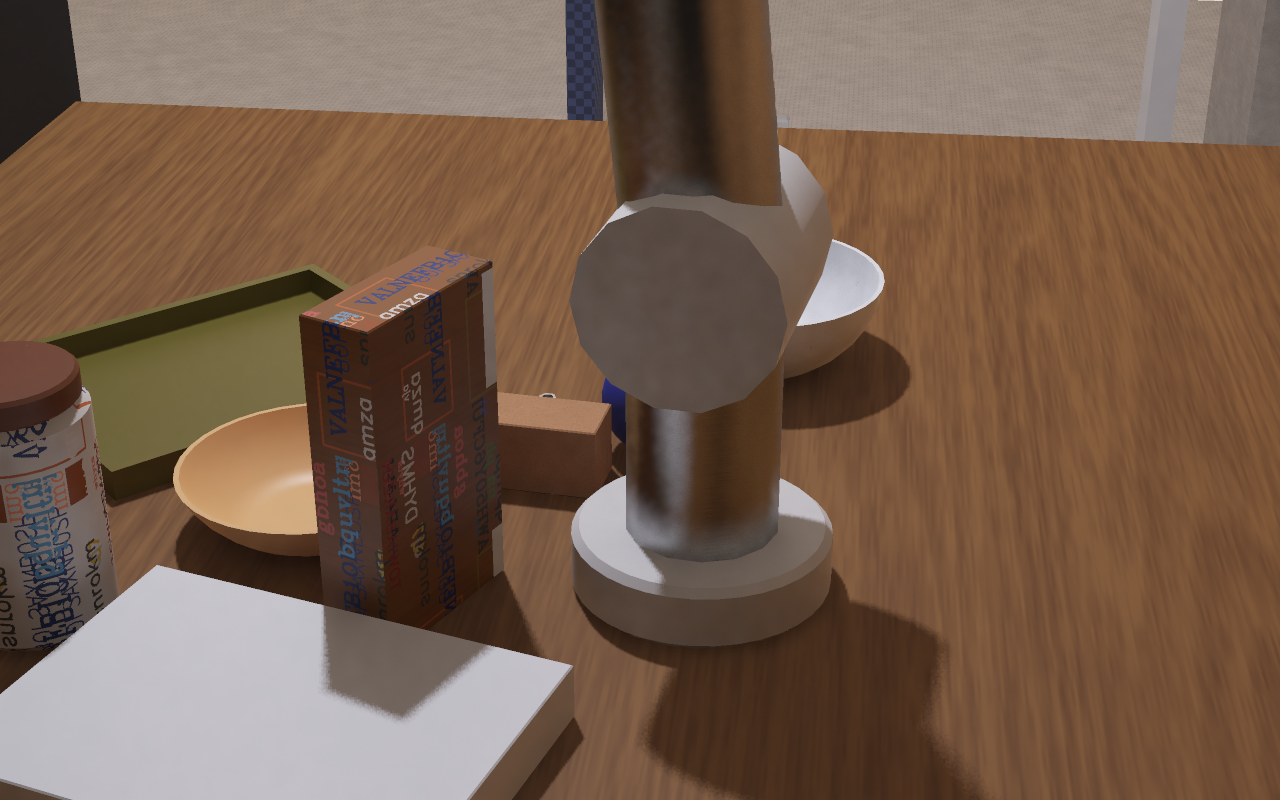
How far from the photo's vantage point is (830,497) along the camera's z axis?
108.1 centimetres

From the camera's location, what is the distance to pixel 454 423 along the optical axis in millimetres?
937

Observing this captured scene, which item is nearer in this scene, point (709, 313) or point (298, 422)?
point (709, 313)

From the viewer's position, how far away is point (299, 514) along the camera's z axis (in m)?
1.056

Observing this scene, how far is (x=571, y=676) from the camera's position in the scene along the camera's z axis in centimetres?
88.4

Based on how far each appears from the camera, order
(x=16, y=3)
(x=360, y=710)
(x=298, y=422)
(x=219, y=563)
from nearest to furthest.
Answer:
(x=360, y=710) → (x=219, y=563) → (x=298, y=422) → (x=16, y=3)

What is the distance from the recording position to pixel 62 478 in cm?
91.1

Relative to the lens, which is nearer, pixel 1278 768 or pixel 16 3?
pixel 1278 768

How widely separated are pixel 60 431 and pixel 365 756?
221 millimetres

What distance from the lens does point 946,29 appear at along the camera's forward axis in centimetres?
509.4

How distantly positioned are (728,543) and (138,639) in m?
0.286

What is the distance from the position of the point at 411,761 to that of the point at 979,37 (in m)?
4.459

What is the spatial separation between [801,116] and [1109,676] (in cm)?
361.4

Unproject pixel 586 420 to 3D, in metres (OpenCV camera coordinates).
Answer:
(-0.030, 0.011, 1.074)

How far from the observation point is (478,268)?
92.4cm

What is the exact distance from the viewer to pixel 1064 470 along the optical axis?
1.109 meters

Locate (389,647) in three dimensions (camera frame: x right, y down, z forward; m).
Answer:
(-0.117, 0.115, 0.896)
